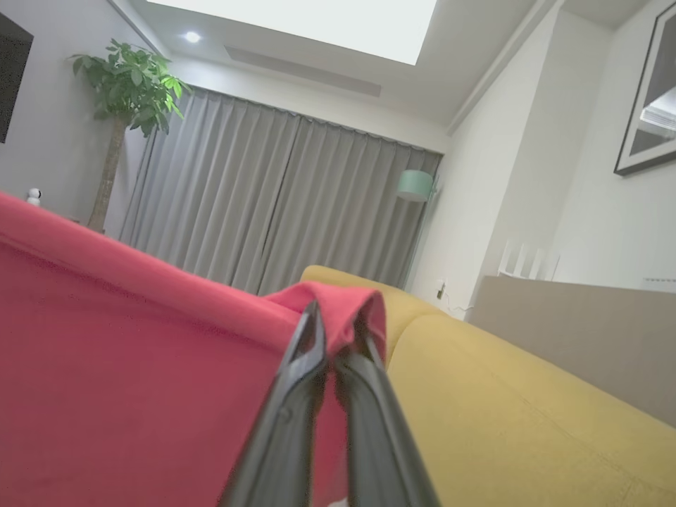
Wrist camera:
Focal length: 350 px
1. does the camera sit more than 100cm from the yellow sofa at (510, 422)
No.
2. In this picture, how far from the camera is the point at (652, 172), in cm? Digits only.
115.8
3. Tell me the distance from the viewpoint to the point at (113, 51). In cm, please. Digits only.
279.8
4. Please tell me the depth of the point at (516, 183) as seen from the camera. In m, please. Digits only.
1.625
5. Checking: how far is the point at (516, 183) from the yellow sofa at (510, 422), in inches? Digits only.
54.3
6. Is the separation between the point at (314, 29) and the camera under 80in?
No.
